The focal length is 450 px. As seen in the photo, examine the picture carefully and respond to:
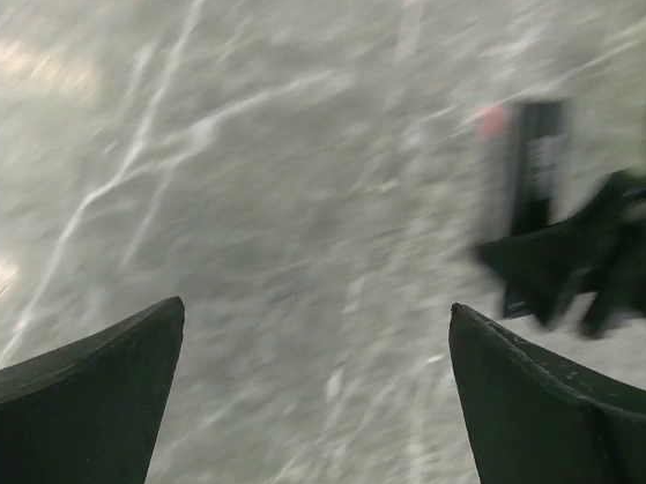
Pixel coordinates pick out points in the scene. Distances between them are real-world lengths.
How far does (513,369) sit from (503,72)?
290 millimetres

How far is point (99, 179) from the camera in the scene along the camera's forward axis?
8.90 inches

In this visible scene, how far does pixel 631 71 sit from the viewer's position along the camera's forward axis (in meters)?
0.387

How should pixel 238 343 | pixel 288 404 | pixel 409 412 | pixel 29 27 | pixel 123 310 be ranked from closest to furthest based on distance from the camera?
1. pixel 29 27
2. pixel 123 310
3. pixel 238 343
4. pixel 288 404
5. pixel 409 412

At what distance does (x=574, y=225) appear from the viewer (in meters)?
0.247

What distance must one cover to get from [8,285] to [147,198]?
76mm

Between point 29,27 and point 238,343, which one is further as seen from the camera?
point 238,343

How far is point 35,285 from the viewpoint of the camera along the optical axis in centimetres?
22.2

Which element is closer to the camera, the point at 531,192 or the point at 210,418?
the point at 210,418

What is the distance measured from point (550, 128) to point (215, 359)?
0.283 metres

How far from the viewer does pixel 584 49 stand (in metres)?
0.357

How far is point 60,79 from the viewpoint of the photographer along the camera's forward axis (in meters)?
0.212

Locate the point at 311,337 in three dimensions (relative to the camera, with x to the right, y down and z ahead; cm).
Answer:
(-0.7, 6.3, 29.5)

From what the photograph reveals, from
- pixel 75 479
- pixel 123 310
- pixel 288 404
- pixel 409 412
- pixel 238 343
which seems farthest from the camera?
pixel 409 412

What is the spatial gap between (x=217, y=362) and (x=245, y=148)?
0.415 ft

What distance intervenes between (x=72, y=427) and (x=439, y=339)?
296 mm

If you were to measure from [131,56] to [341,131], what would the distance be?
0.120 m

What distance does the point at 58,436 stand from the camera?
0.082 metres

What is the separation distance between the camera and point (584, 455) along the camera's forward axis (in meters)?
0.066

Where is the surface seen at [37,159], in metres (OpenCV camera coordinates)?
(-0.133, -0.038, 0.214)

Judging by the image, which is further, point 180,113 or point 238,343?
point 238,343

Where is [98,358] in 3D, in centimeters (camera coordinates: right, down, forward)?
(-4.8, 2.5, 9.6)

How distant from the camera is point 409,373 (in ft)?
1.108
